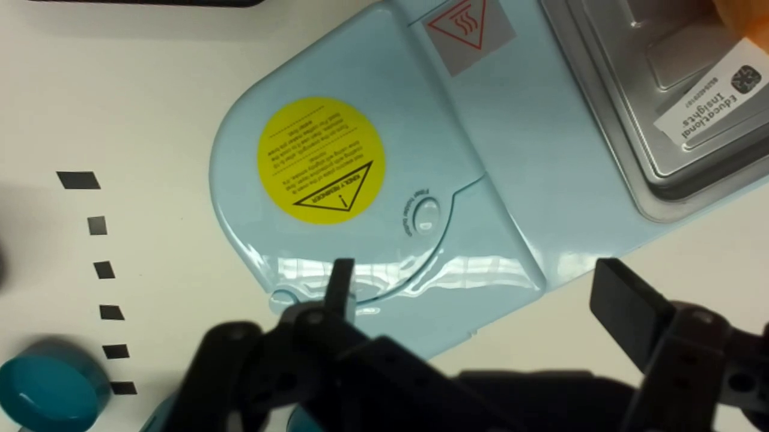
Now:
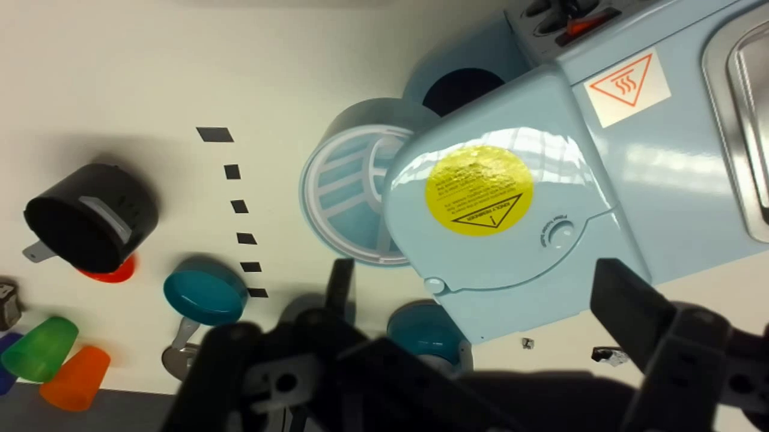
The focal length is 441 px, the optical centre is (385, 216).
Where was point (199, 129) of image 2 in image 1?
[60, 174]
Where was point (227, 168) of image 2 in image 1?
[91, 221]
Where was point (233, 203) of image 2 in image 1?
[96, 265]
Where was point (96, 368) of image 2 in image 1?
out of view
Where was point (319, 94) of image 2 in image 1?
[198, 132]
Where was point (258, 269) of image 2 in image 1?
[125, 354]
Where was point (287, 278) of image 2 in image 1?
[163, 365]
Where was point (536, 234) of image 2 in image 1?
[397, 219]
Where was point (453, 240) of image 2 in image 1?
[299, 232]
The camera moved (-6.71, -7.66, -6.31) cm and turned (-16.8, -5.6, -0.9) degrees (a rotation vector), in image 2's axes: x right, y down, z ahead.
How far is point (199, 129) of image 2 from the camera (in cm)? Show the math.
In image 1: (60, 174)
Lens distortion: small
Without the rotation = (60, 174) rotated by (16.8, 5.6, 0.9) degrees = (103, 38)
Disparity in x = 103 - 199 = -96 px
Pixels from centre = 103 - 385 = -282 px
Depth = (focal length * move right - pixels from centre * move ahead) / disparity = (441 * (-6.71) - (-282) * (-6.31)) / (-96) = (-2959.11 - 1779.42) / (-96) = -4738.53 / (-96) = 49.4 cm
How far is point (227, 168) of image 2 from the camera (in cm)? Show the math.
In image 1: (91, 221)
Lens distortion: small
Without the rotation = (91, 221) rotated by (16.8, 5.6, 0.9) degrees = (140, 88)
Disparity in x = 140 - 227 = -87 px
Pixels from centre = 140 - 385 = -245 px
Depth = (focal length * move right - pixels from centre * move ahead) / disparity = (441 * (-6.71) - (-245) * (-6.31)) / (-87) = (-2959.11 - 1545.95) / (-87) = -4505.06 / (-87) = 51.8 cm
